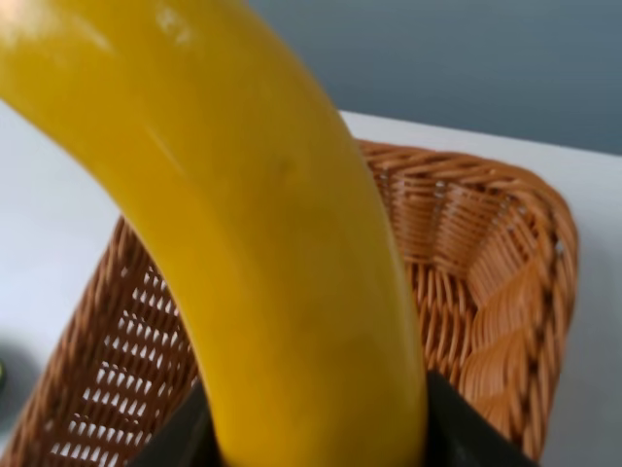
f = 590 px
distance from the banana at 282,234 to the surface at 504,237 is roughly 18 centimetres
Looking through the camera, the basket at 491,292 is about 25 centimetres away.
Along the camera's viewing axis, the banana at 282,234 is 7 centimetres out.
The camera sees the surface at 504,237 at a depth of 24 centimetres.
